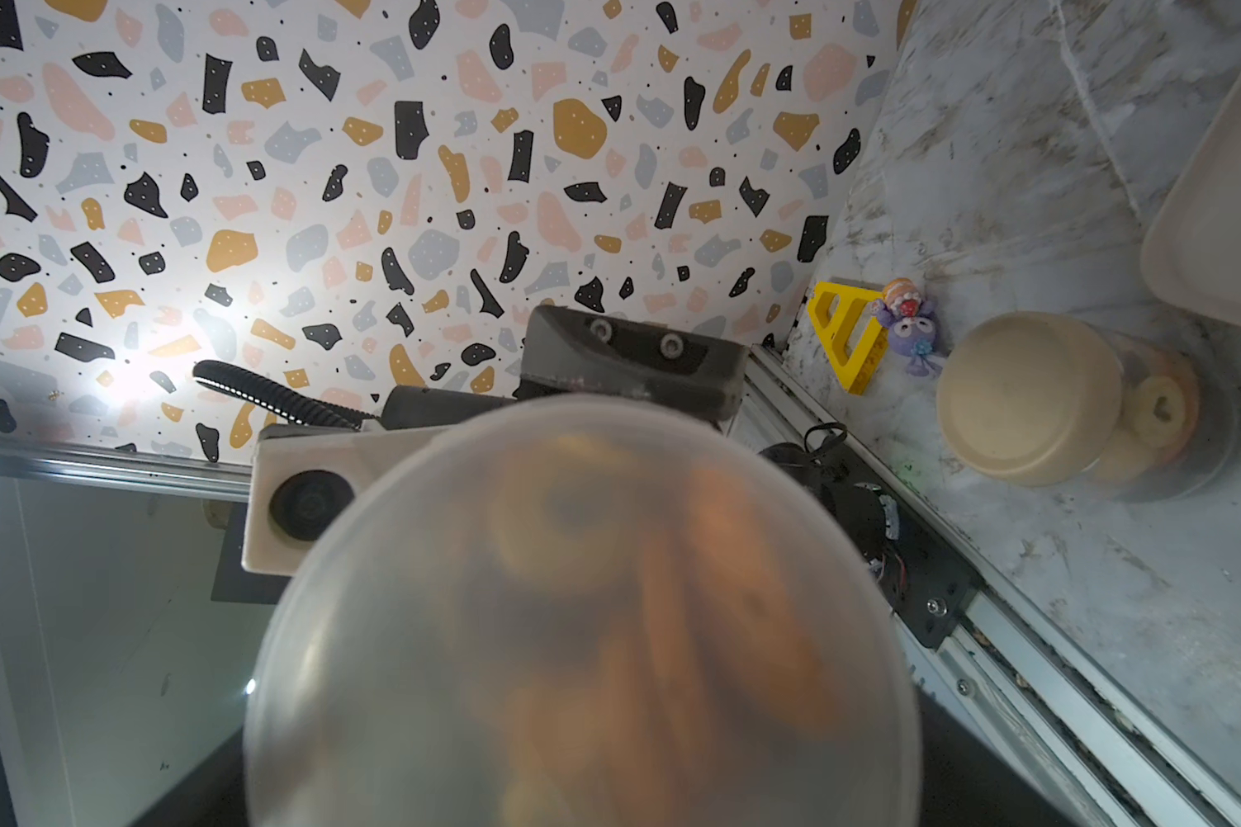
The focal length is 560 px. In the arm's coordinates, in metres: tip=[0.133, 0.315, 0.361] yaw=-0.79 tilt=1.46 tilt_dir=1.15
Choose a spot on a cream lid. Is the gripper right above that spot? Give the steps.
Cream lid: at (1028, 401)
Where the gripper would land: right of the picture
Error right in the picture: about -0.036 m
Error up in the picture: about 0.151 m
Picture right, in the arm's axes = (cos(yaw), sin(yaw)) = (cos(-0.79), sin(-0.79)) = (0.704, -0.710)
Picture up, in the arm's axes = (-sin(yaw), cos(yaw)) = (0.710, 0.704)
Move = error right * picture right + error up * picture up = -0.036 * (0.704, -0.710) + 0.151 * (0.710, 0.704) = (0.082, 0.132) m
New position = tip + move = (0.133, 0.315) + (0.082, 0.132) = (0.215, 0.447) m
Length of the move = sqrt(0.082^2 + 0.132^2) = 0.155 m
Lined up (within 0.02 m)? 0.155 >= 0.02, so no
